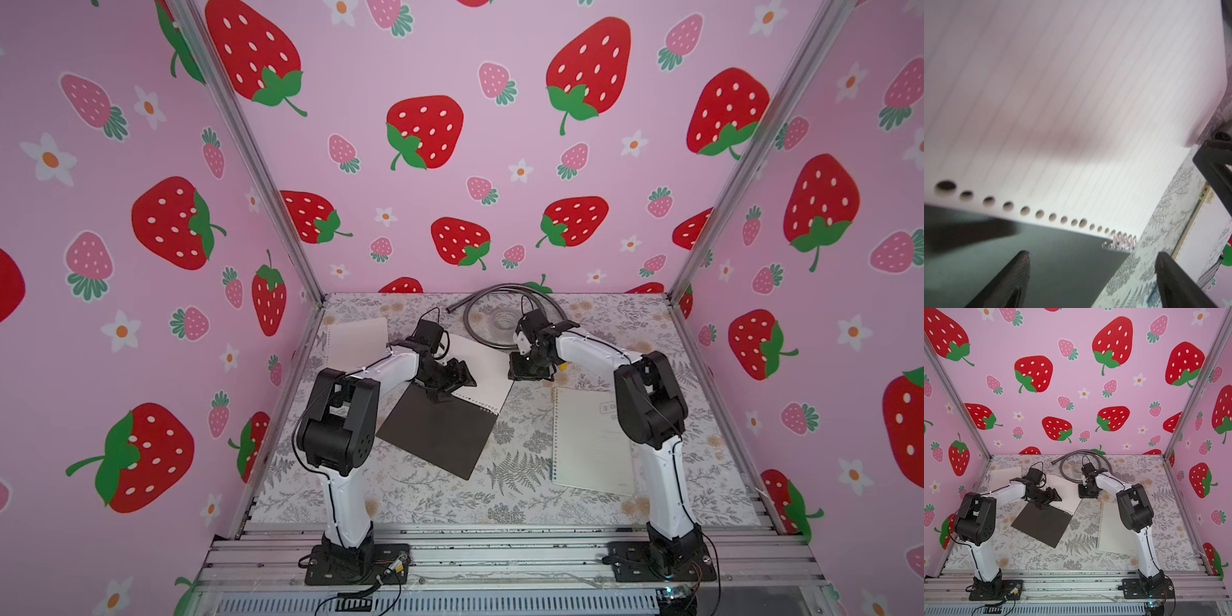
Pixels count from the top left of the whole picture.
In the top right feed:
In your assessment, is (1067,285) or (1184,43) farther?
(1067,285)

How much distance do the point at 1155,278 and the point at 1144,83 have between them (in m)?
0.292

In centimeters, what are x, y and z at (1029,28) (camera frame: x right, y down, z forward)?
(-1.9, -4.7, 7.3)

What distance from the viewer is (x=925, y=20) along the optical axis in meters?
0.061

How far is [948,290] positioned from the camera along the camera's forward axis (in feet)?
0.316

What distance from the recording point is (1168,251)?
0.250 m

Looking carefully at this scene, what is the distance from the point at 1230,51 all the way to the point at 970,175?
22.2 cm

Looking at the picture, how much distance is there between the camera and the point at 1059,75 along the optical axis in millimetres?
84

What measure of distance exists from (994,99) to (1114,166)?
81mm

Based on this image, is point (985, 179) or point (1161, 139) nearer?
point (985, 179)

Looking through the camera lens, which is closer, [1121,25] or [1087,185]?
[1121,25]

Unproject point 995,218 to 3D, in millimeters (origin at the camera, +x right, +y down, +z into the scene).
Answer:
(-43, 32, 95)

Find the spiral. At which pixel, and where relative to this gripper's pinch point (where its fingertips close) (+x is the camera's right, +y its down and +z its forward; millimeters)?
[1120, 242], offset (32, 30, 73)

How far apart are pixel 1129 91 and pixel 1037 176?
0.237ft

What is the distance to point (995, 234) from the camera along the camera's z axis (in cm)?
9.8

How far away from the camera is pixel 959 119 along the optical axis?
0.074m

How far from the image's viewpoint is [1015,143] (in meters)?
0.087

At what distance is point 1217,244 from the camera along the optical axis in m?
0.412
